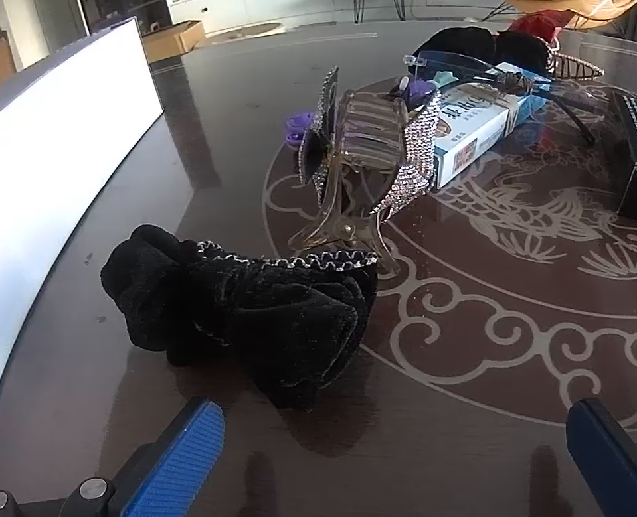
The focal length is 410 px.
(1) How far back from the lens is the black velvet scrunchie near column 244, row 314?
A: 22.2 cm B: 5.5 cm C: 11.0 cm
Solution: C
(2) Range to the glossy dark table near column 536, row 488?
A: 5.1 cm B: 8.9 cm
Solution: B
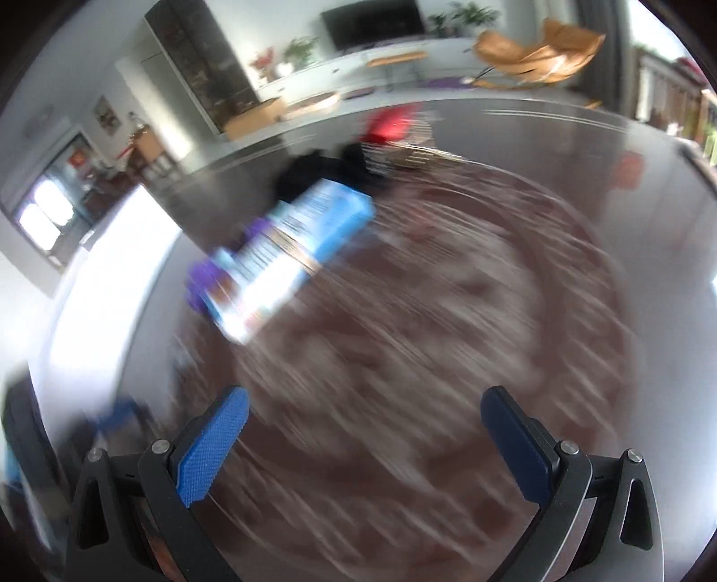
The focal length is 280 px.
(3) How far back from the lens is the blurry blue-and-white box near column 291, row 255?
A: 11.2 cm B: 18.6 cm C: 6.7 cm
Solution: B
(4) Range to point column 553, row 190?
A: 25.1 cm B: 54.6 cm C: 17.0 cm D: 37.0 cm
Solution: C
